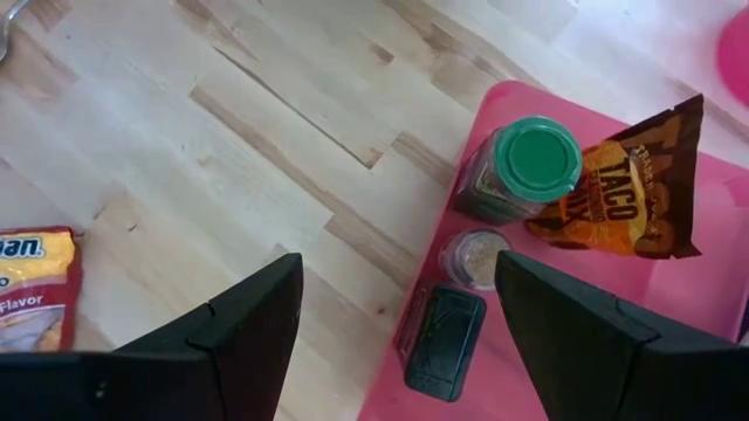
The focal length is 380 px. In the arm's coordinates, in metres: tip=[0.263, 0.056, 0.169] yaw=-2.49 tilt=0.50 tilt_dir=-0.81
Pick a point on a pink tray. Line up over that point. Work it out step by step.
Pink tray: pixel (693, 290)
Going straight down, the gripper lands at: (401, 265)
Offset right in the image ≈ 0.221 m
Offset up in the image ≈ -0.017 m
Image right, in the arm's axes = (cos(yaw), sin(yaw)) = (cos(-2.49), sin(-2.49)) = (-0.795, -0.606)
Image up, in the arm's axes = (-sin(yaw), cos(yaw)) = (0.606, -0.795)
Move = offset right * image right + offset up * image up = 0.221 * (-0.795, -0.606) + (-0.017) * (0.606, -0.795) = (-0.186, -0.120) m
New position = tip + move = (0.263, 0.056) + (-0.186, -0.120) = (0.077, -0.064) m
Length of the move = sqrt((-0.186)^2 + (-0.120)^2) = 0.221 m
Lined up to begin with (within 0.02 m)? 0.221 >= 0.02, so no
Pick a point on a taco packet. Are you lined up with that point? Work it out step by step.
Taco packet: pixel (623, 215)
Going straight down, the gripper lands at: (401, 265)
Offset right in the image ≈ 0.124 m
Offset up in the image ≈ 0.030 m
Image right, in the arm's axes = (cos(yaw), sin(yaw)) = (cos(-2.49), sin(-2.49)) = (-0.795, -0.606)
Image up, in the arm's axes = (-sin(yaw), cos(yaw)) = (0.606, -0.795)
Move = offset right * image right + offset up * image up = 0.124 * (-0.795, -0.606) + 0.030 * (0.606, -0.795) = (-0.080, -0.099) m
New position = tip + move = (0.263, 0.056) + (-0.080, -0.099) = (0.183, -0.043) m
Length of the move = sqrt((-0.080)^2 + (-0.099)^2) = 0.127 m
Lined up (within 0.02 m)? 0.127 >= 0.02, so no
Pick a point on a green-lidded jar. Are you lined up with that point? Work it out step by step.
Green-lidded jar: pixel (521, 171)
Going straight down, the gripper lands at: (401, 265)
Offset right in the image ≈ 0.057 m
Offset up in the image ≈ 0.047 m
Image right, in the arm's axes = (cos(yaw), sin(yaw)) = (cos(-2.49), sin(-2.49)) = (-0.795, -0.606)
Image up, in the arm's axes = (-sin(yaw), cos(yaw)) = (0.606, -0.795)
Move = offset right * image right + offset up * image up = 0.057 * (-0.795, -0.606) + 0.047 * (0.606, -0.795) = (-0.017, -0.072) m
New position = tip + move = (0.263, 0.056) + (-0.017, -0.072) = (0.246, -0.016) m
Length of the move = sqrt((-0.017)^2 + (-0.072)^2) = 0.074 m
Lined up (within 0.02 m)? 0.074 >= 0.02, so no
